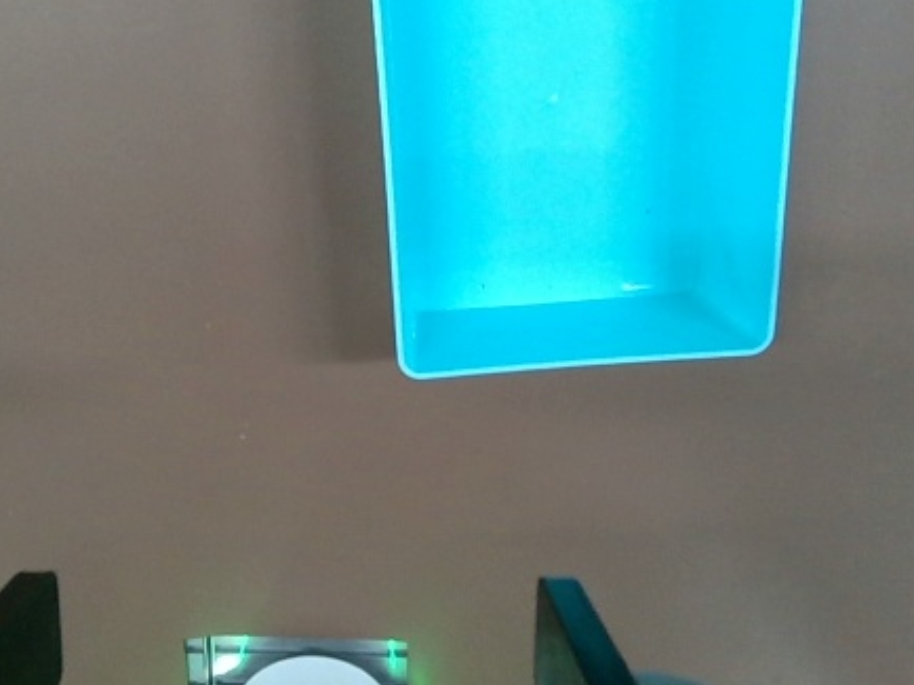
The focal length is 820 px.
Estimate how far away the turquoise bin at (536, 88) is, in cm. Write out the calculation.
Real size: about 26.0 cm
Edges: (381, 99), (795, 70)
Size in pixels = sqrt((795 - 381)^2 + (99 - 70)^2) = 415 px
Depth = focal length * real size / size in pixels = 820 * 26.0 / 415 = 51.4 cm
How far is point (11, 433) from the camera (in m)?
0.657
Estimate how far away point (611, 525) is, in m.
0.680
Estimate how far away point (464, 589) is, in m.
0.701
